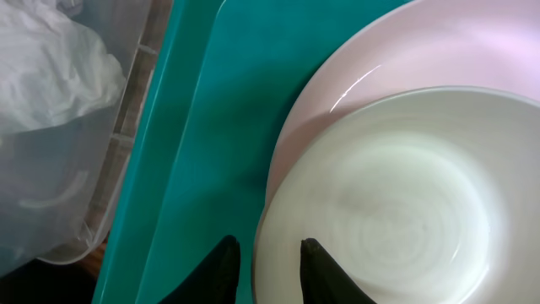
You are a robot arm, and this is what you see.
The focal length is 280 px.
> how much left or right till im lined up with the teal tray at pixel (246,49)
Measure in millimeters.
11 millimetres to the left
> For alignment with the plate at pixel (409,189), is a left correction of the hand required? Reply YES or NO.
NO
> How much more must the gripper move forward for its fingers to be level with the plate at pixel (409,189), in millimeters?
30 millimetres
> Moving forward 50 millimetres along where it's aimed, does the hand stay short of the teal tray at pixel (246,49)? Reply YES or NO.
YES
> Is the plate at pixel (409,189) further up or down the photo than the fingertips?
up
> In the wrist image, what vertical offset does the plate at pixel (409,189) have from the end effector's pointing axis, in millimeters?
5 millimetres up
